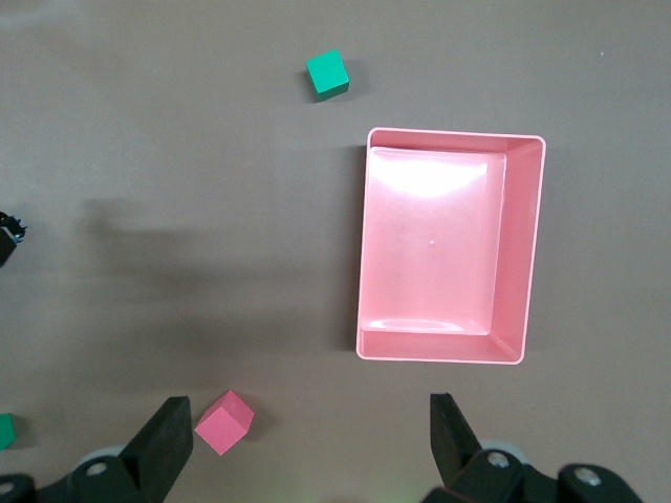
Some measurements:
**Question:** What distance is there between the green cube at (326, 74) and the red cube at (223, 423) in cm? No need to be exact.
**Answer:** around 54 centimetres

**Question:** Where along the depth axis is the green cube at (326, 74), counting from the camera in cm? No need to be exact.
**Answer:** around 57 centimetres

**Question:** what depth is the red cube at (223, 423) at
(Unit: cm) No need to be exact.
**Answer:** around 62 centimetres

**Question:** What's the z-distance of the point at (333, 478) from the camera in cm? No need to be exact.
**Answer:** around 71 centimetres

**Question:** How much distance separates the camera from the point at (236, 131) in cm? No need to be exact.
**Answer:** around 63 centimetres

**Question:** Does the point at (356, 118) lie beyond 32 centimetres of the camera?
**Answer:** yes

**Question:** What's the camera's distance to the point at (622, 165) in cm? No need to be exact.
**Answer:** around 64 centimetres

**Question:** Tell me how far into the scene the point at (197, 96) sits, measured from the camera. (Unit: cm) No need to be exact.
**Answer:** around 62 centimetres

